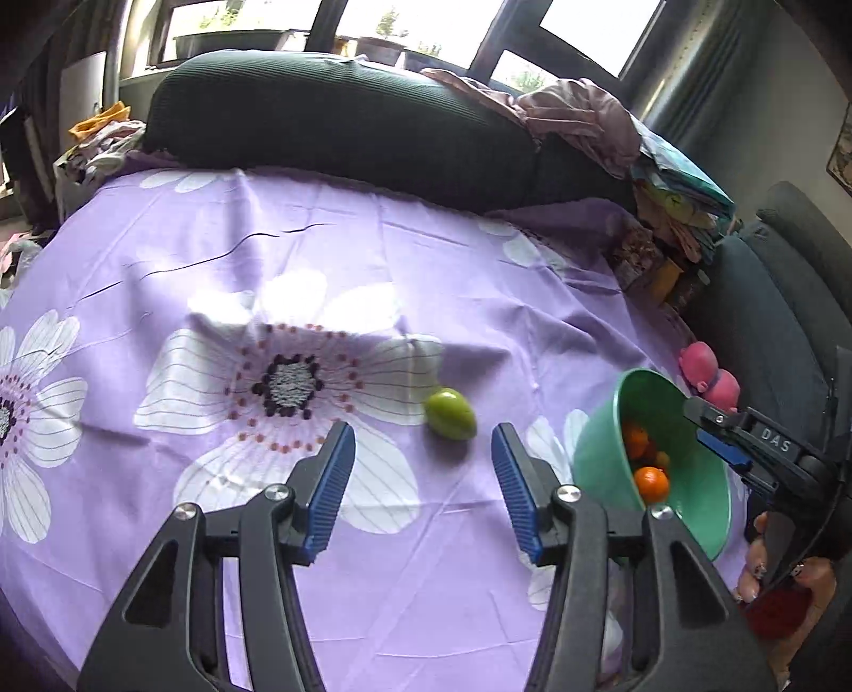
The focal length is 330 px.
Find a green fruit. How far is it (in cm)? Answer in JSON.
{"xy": [449, 414], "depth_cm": 23.4}
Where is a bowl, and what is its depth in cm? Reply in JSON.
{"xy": [596, 458], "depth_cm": 22.0}
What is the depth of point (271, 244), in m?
0.295
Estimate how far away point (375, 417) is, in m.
0.239
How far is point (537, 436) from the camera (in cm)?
23.9
